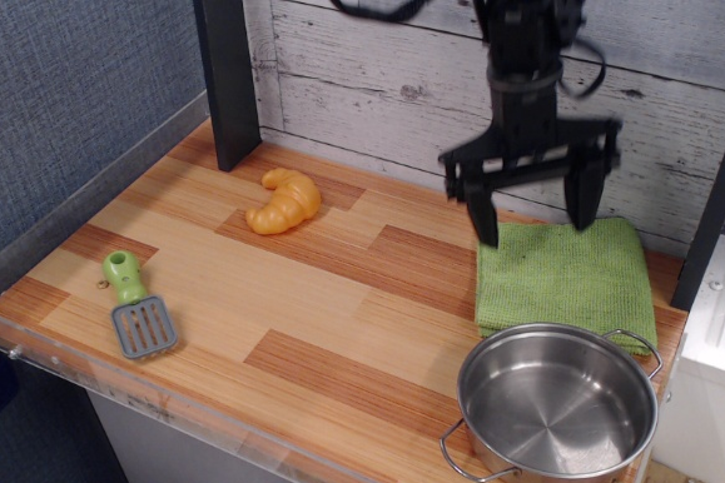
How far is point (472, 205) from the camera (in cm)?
44.5
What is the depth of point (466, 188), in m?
0.439
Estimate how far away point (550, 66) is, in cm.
39.9
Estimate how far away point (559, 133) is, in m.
0.434
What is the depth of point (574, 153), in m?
0.448
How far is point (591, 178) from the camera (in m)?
0.438
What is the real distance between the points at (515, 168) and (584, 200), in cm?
4.5
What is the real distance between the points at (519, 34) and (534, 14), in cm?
1.3
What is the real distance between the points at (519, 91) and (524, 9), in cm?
4.0
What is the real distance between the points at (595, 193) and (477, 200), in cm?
6.9
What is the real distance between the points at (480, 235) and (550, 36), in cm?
12.4
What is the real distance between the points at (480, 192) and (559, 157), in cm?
5.3
